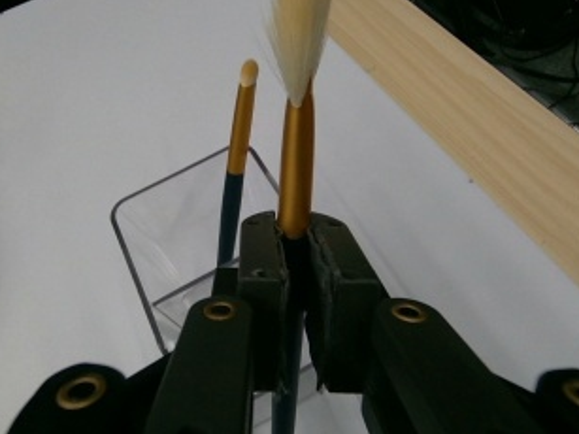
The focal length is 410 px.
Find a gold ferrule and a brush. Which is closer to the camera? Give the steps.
Gold ferrule: at (300, 119), depth ≈ 8.9 cm
Brush: at (244, 99), depth ≈ 14.7 cm
Depths: 8.9 < 14.7
Closer to the camera: gold ferrule
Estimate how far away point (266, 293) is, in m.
0.07
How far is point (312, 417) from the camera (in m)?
0.20
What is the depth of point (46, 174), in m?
0.31
